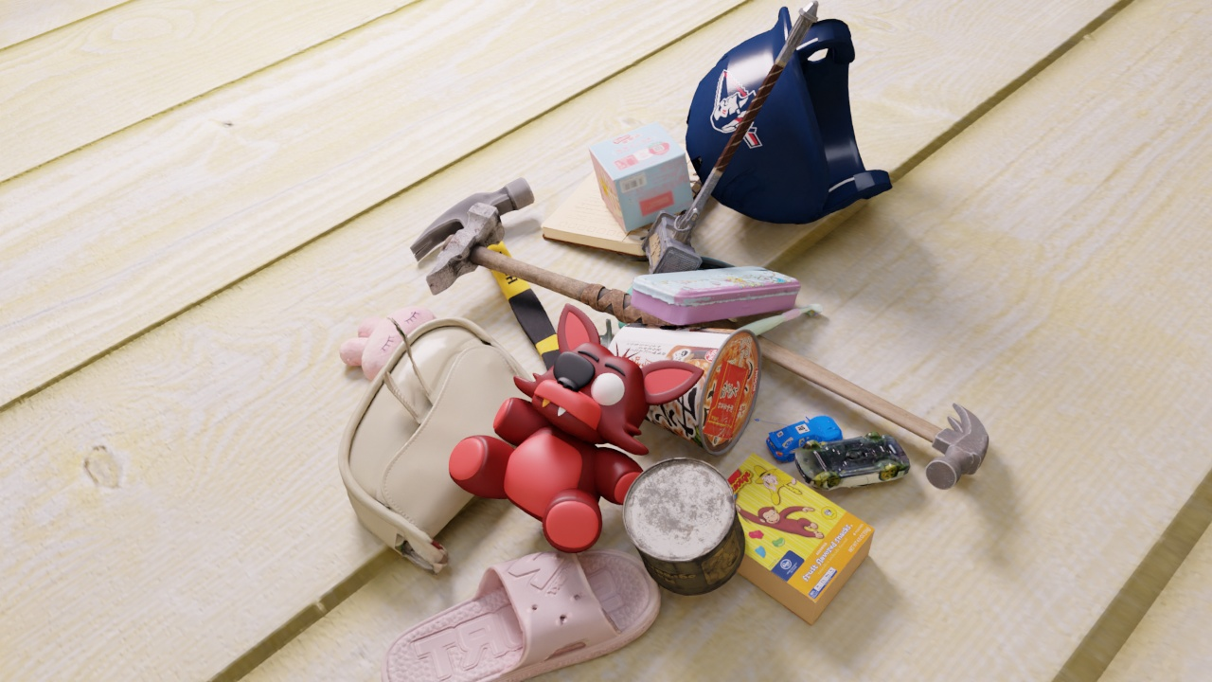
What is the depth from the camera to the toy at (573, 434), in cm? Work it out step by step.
Opposite edges: (678, 361), (558, 550)
Real size parallel to the image plane ≈ 19.9 cm
Apparent size = √((678 − 558)² + (550 − 361)²) = 224 px
Focal length ≈ 870 px
Distance from the camera = focal length × real size / apparent size = 870 × 19.9 / 224 = 77.3 cm
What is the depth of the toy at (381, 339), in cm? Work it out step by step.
Opposite edges: (351, 366), (414, 306)
Real size parallel to the image plane ≈ 9.7 cm
Apparent size = √((414 − 351)² + (366 − 306)²) = 87 px
Distance from the camera = focal length × real size / apparent size = 870 × 9.7 / 87 = 97.0 cm
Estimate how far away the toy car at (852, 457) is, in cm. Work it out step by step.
Opposite edges: (797, 469), (905, 453)
Real size parallel to the image plane ≈ 10.1 cm
Apparent size = √((905 − 797)² + (469 − 453)²) = 109 px
Distance from the camera = focal length × real size / apparent size = 870 × 10.1 / 109 = 80.6 cm
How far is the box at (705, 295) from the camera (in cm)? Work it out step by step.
Opposite edges: (630, 302), (799, 290)
Real size parallel to the image plane ≈ 17.8 cm
Apparent size = √((799 − 630)² + (302 − 290)²) = 169 px
Distance from the camera = focal length × real size / apparent size = 870 × 17.8 / 169 = 91.6 cm
